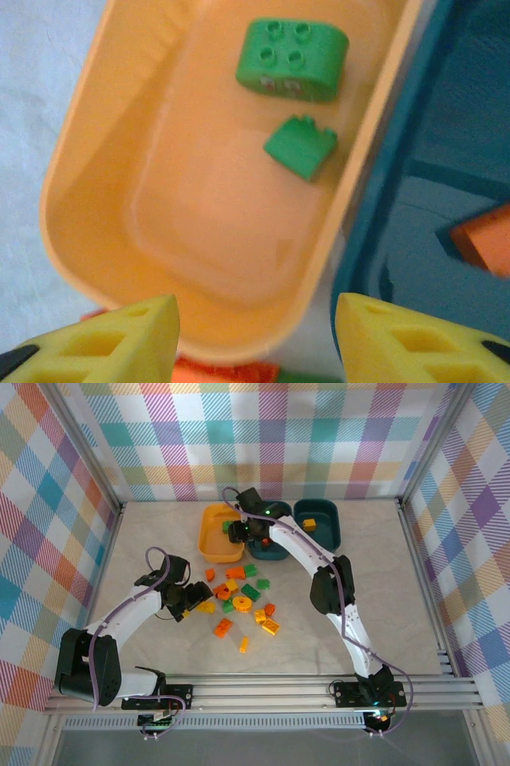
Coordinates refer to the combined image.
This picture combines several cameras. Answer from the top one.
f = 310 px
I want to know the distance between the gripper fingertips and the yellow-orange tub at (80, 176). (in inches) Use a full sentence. The yellow-orange tub at (80, 176) lies roughly 6.1 inches from the fingertips.
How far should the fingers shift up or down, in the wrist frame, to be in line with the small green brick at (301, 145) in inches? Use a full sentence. In the eye-in-hand camera, the up/down gap between the gripper's aim and the small green brick at (301, 145) is 0.7 inches up.
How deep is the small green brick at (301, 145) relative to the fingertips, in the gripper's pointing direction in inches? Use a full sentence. The along-axis distance from the fingertips to the small green brick at (301, 145) works out to 4.0 inches.
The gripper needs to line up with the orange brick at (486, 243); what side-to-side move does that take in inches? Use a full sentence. To be in line with the orange brick at (486, 243), the fingertips should slide 4.2 inches right.
